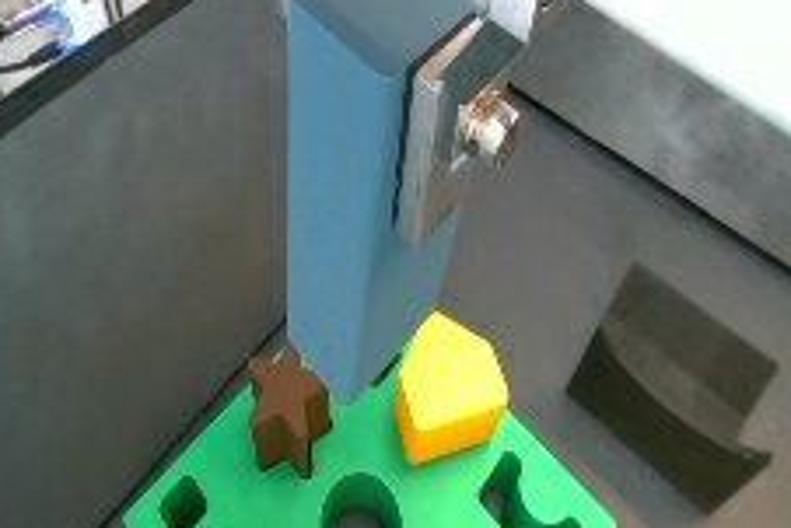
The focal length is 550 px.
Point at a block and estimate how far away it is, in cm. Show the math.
Pixel: (453, 393)
Edges: (396, 399), (498, 364)
Apparent span = sqrt((498 - 396)^2 + (399 - 364)^2) = 108 px
Real span: about 6.8 cm
Distance = focal length * real span / apparent span = 550 * 6.8 / 108 = 34.6 cm
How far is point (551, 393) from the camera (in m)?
0.46
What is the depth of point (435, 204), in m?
0.14
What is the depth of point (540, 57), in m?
0.61
